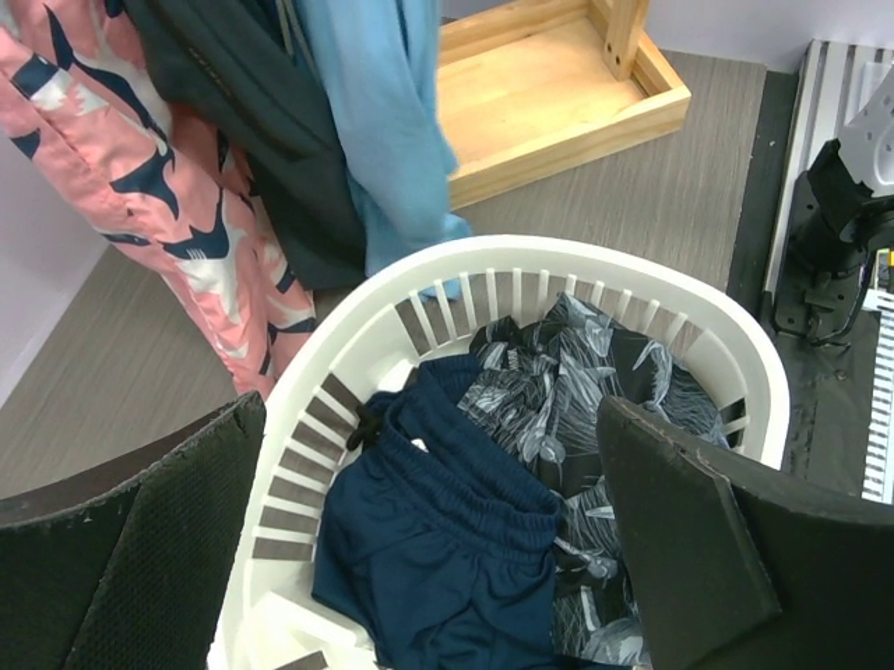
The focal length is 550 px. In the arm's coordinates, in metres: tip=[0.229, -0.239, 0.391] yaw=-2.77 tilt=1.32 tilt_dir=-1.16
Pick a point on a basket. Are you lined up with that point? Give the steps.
Basket: pixel (386, 328)
Going straight down, the gripper lands at: (494, 527)
Offset right in the picture ≈ -0.083 m
Offset up in the picture ≈ 0.157 m
Picture right, in the arm's axes = (cos(yaw), sin(yaw)) = (cos(-2.77), sin(-2.77)) = (-0.932, -0.363)
Picture up, in the arm's axes = (-sin(yaw), cos(yaw)) = (0.363, -0.932)
Move = offset right · picture right + offset up · picture up = -0.083 · (-0.932, -0.363) + 0.157 · (0.363, -0.932) = (0.134, -0.116) m
New position = tip + move = (0.229, -0.239) + (0.134, -0.116) = (0.363, -0.355) m
Distance to move = √(0.134² + (-0.116)²) = 0.177 m
Lined up (within 0.02 m)? 0.177 ≥ 0.02, so no
